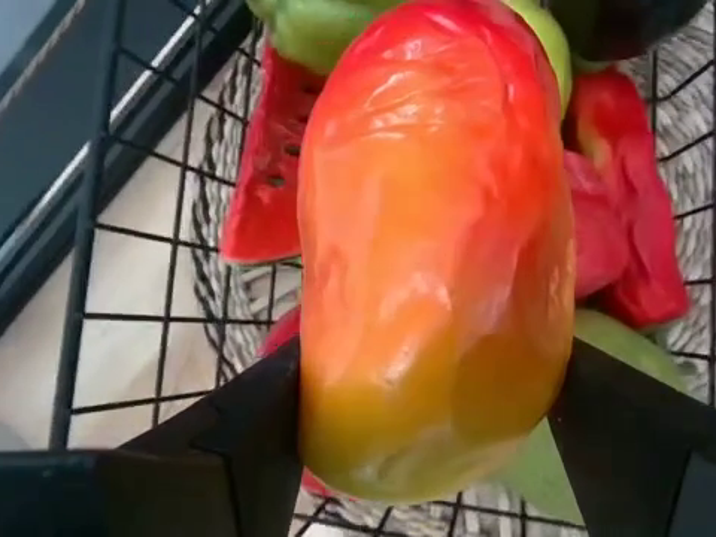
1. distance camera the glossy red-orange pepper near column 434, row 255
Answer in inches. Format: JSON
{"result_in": 3.0}
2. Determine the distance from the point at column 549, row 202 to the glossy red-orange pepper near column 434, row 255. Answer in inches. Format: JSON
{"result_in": 0.9}
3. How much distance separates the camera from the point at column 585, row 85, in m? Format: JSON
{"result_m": 0.202}
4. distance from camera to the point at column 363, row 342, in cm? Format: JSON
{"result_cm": 7.8}
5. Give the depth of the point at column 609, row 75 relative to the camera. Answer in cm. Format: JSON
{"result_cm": 20.1}
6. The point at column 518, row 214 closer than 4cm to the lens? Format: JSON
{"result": false}
